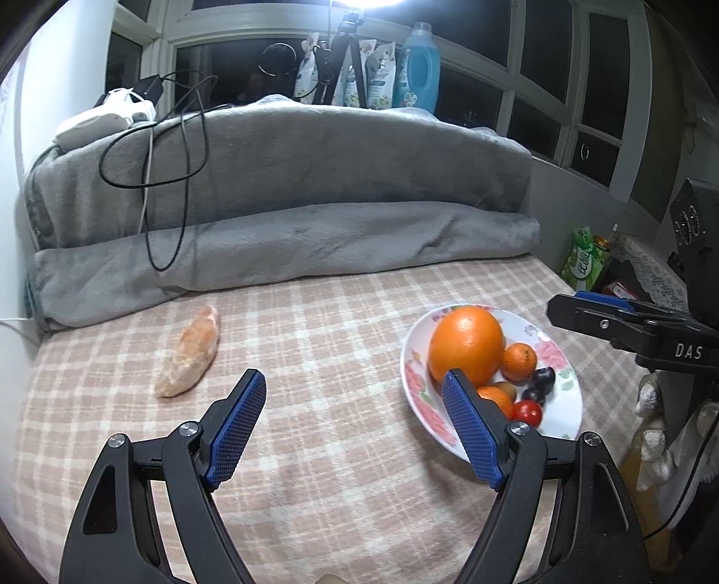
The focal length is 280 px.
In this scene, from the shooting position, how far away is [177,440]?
0.063 metres

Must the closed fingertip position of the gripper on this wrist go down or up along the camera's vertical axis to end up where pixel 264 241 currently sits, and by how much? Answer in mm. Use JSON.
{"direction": "up", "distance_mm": 97}

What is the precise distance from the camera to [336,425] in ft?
0.633

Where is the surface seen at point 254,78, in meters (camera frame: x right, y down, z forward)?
(-0.368, -0.810, 0.726)

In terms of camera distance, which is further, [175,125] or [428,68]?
[428,68]

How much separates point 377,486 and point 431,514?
4.3 cm

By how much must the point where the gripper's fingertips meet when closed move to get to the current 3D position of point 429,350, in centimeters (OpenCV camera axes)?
(6.0, 0.6, 8.1)

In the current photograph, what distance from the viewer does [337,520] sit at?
0.134m

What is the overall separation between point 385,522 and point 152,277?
321 millimetres

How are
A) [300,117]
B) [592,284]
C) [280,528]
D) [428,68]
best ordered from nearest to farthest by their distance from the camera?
1. [280,528]
2. [300,117]
3. [428,68]
4. [592,284]

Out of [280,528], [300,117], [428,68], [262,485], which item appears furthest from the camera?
[428,68]

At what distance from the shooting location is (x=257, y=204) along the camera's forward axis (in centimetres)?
30.5

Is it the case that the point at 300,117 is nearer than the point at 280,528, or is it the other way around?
the point at 280,528

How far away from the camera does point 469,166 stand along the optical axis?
365 millimetres

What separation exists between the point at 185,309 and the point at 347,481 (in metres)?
0.238

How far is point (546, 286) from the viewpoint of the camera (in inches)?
15.02

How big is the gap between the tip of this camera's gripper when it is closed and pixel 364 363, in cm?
11.5

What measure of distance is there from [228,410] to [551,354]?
0.281 m

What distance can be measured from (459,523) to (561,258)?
0.791m

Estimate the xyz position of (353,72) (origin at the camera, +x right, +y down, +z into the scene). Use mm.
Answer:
(-3, -584, 537)

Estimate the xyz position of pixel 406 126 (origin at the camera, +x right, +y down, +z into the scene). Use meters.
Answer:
(0.067, -0.221, 0.301)

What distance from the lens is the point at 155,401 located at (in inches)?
7.02

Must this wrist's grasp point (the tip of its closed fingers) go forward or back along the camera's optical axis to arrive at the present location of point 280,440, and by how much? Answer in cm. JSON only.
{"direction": "forward", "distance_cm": 4.6}

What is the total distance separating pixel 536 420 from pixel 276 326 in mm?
247

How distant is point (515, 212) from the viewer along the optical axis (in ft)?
1.478

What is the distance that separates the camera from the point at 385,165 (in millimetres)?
329

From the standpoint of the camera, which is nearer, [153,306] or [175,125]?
[175,125]
